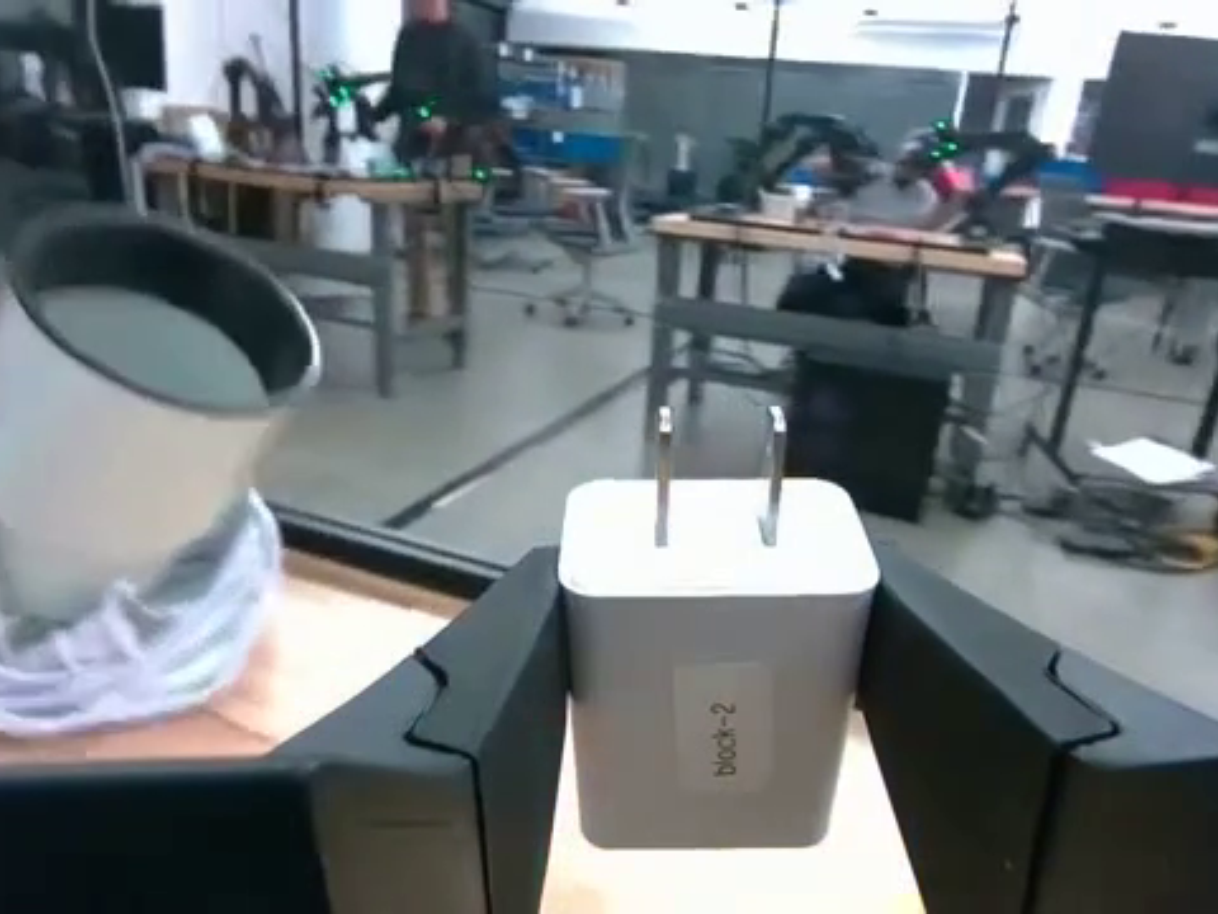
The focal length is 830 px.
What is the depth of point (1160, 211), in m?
2.807
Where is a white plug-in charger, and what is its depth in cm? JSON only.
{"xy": [719, 572], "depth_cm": 9.3}
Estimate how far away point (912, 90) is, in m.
4.105
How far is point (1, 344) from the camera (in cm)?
28.7
